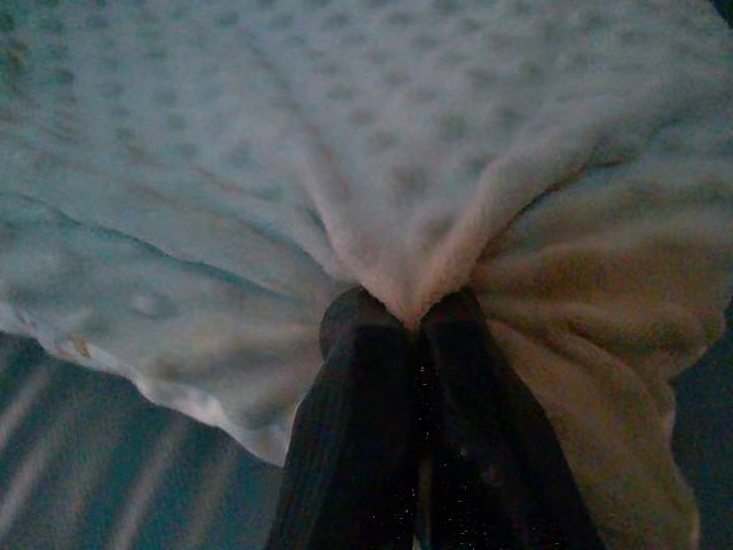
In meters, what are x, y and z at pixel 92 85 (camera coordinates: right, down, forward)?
(-0.087, -0.059, 0.146)

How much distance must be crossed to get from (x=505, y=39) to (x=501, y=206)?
0.064m

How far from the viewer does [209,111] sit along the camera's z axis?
0.131 m

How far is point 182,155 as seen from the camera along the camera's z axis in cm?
12.5

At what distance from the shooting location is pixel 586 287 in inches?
3.91

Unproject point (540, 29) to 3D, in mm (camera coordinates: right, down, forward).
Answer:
(50, -70, 133)

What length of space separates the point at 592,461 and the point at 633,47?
0.365ft

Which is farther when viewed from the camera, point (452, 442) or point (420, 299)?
point (420, 299)

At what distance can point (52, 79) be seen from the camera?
0.150 meters

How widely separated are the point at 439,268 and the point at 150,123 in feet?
0.326

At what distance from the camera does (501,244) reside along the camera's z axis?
97 millimetres

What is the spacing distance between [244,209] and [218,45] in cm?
7.2

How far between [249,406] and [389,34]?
0.113 metres

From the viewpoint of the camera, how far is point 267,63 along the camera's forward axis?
0.457 ft

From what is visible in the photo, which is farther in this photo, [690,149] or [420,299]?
[690,149]

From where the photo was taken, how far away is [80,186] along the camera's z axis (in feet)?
0.391

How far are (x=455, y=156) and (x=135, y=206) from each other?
0.079 meters

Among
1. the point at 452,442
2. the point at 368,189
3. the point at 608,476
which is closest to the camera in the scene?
the point at 452,442

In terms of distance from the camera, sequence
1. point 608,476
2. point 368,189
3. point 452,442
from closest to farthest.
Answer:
point 452,442 < point 608,476 < point 368,189

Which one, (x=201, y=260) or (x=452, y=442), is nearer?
(x=452, y=442)

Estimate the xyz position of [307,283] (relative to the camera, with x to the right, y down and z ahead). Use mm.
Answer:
(-13, 3, 101)

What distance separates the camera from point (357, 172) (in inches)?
4.24

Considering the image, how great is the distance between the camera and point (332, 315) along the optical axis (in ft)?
0.280
